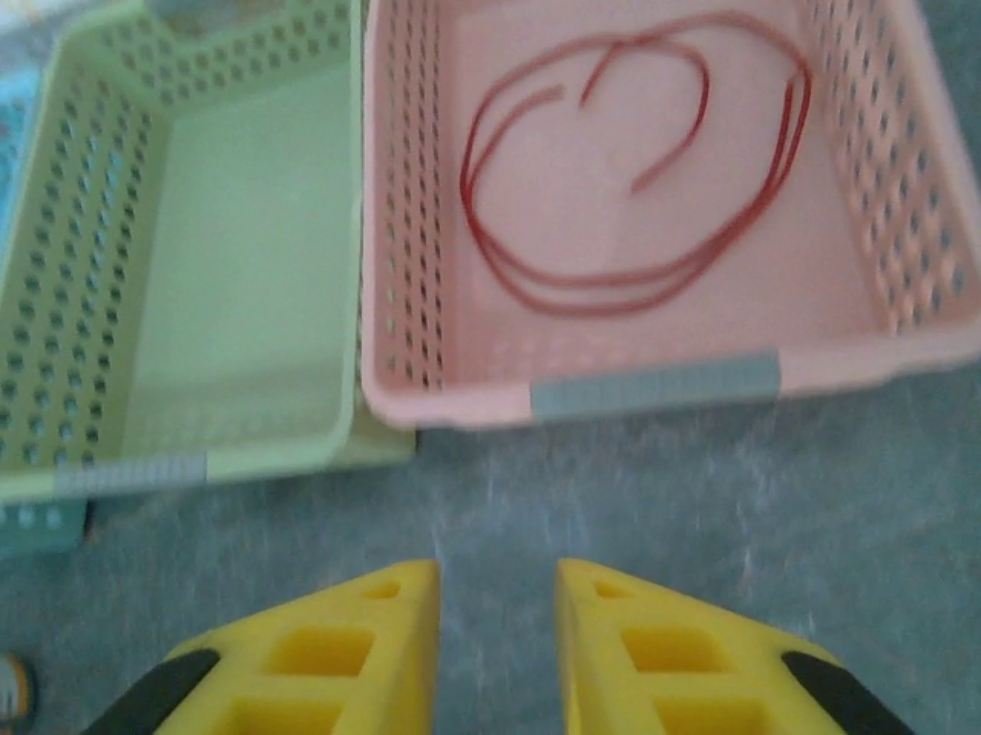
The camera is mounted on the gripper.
Relative to the gripper, the pink basket at 849,290 is on the right.
Projected onto the approach axis, the distance from the fingertips to the pink basket at 849,290 comes to 7.1 in.
The approach-axis offset between the TCP and the green basket at 178,299 is 11.3 in.
